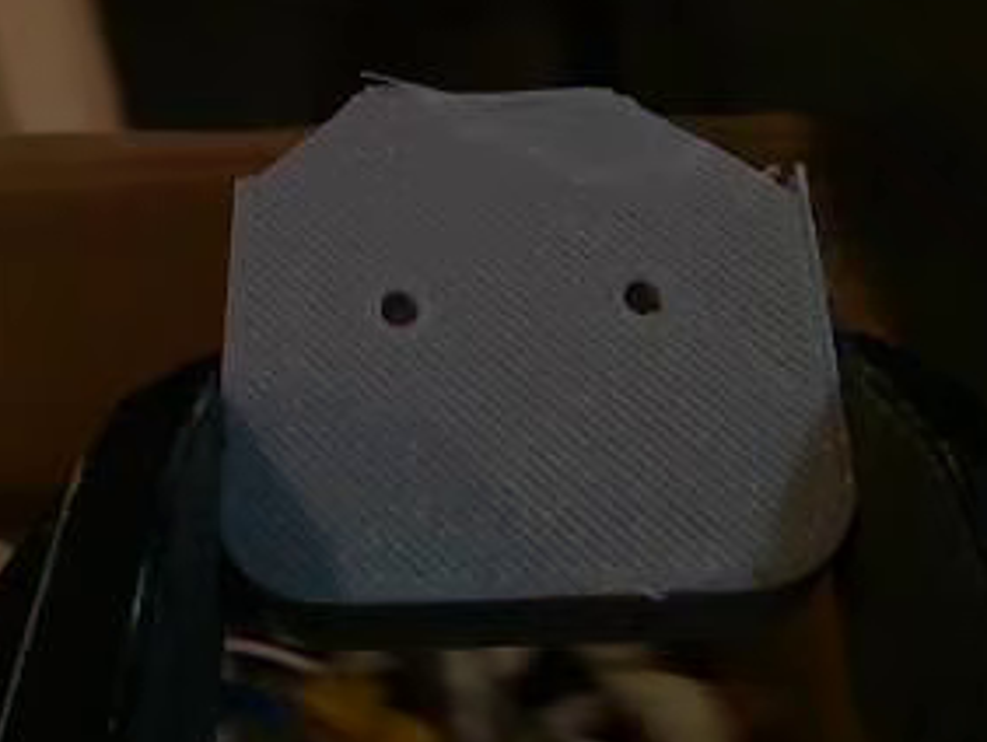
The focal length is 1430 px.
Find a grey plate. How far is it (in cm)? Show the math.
Pixel: (533, 344)
Edge pixels: (222, 355), (838, 370)
Size in pixels = √((838 − 222)² + (370 − 355)²) = 616 px
True size ≈ 4.6 cm
Distance = focal length × true size ÷ size in pixels = 1430 × 4.6 ÷ 616 = 10.7 cm
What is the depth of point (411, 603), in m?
0.098
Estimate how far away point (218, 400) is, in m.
0.105
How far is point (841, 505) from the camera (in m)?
0.100
